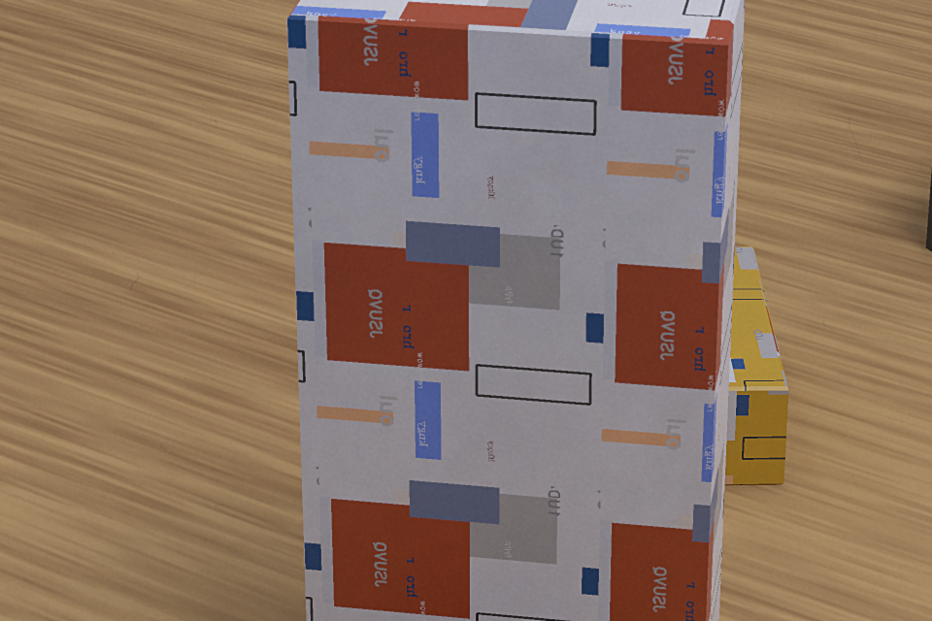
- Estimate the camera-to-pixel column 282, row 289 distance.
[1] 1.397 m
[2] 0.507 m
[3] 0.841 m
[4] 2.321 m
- [3]
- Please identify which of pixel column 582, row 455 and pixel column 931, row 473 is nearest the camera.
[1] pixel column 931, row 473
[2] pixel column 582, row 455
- [2]
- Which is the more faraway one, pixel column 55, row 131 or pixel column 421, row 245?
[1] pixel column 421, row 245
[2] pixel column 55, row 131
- [2]
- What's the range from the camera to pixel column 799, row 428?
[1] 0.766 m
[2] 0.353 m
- [1]
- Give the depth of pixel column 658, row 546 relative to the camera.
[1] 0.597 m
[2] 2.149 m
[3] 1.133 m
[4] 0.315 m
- [1]
